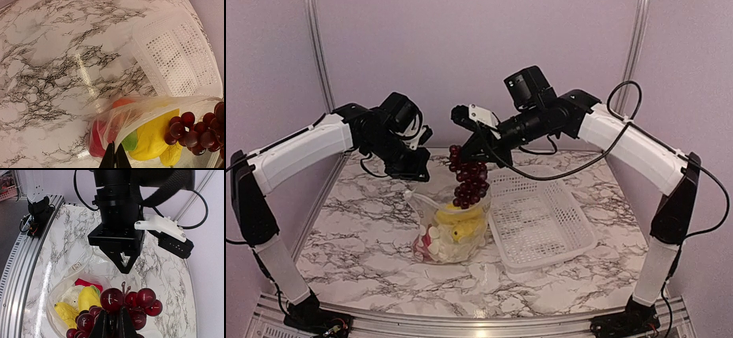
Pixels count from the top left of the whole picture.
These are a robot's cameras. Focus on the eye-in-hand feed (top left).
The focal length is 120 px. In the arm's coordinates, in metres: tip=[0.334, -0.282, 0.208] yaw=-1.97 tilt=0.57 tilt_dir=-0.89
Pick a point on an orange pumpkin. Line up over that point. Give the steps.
Orange pumpkin: pixel (120, 102)
Going straight down, the gripper lands at: (91, 113)
Offset right in the image ~ 0.067 m
Offset up in the image ~ 0.026 m
Image right, in the arm's axes = (cos(yaw), sin(yaw)) = (cos(-1.97), sin(-1.97)) = (-0.389, -0.921)
Image up, in the arm's axes = (-sin(yaw), cos(yaw)) = (0.921, -0.389)
Move = offset right * image right + offset up * image up = 0.067 * (-0.389, -0.921) + 0.026 * (0.921, -0.389) = (-0.002, -0.072) m
Target = tip + move = (0.334, -0.282) + (-0.002, -0.072) = (0.332, -0.354) m
Distance to move = sqrt((-0.002)**2 + (-0.072)**2) = 0.072 m
Already lined up (within 0.02 m)? 0.072 >= 0.02, so no
